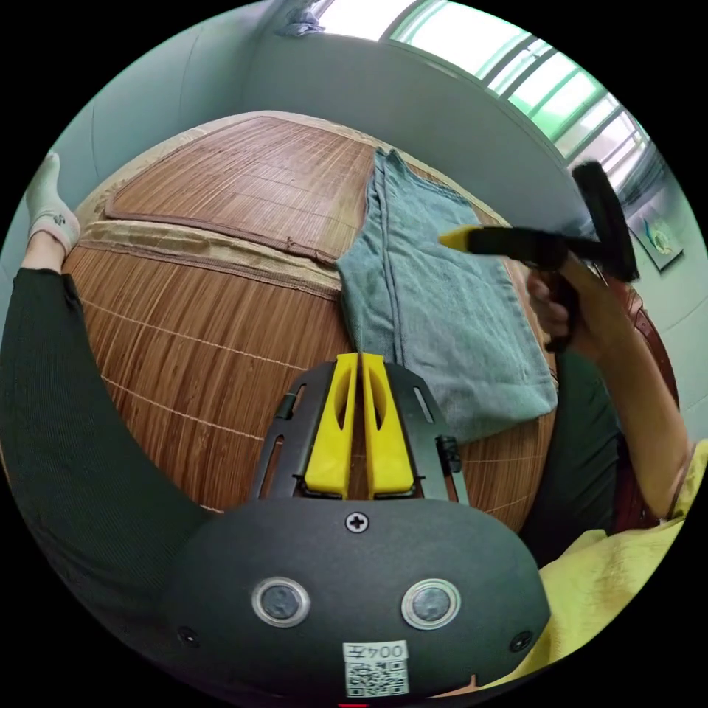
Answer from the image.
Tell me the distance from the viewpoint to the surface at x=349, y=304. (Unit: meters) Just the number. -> 0.197
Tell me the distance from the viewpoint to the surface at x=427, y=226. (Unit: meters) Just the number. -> 0.324
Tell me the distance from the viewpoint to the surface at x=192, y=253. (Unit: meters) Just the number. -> 0.171
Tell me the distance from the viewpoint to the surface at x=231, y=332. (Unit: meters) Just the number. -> 0.166
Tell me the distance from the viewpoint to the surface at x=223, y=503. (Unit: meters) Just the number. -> 0.125
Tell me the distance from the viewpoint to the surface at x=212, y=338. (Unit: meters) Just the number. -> 0.159
